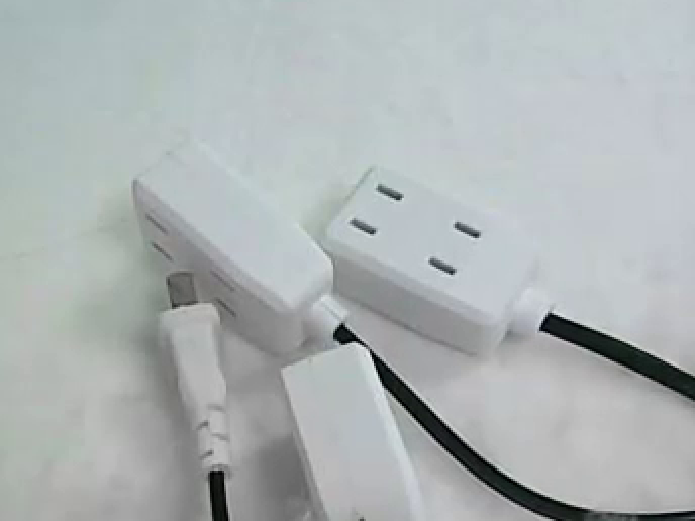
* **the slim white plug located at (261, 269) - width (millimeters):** 25
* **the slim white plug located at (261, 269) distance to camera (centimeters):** 18.5
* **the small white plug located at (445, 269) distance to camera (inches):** 7.5
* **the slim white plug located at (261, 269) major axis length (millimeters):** 53
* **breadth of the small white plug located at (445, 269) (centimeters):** 2.8
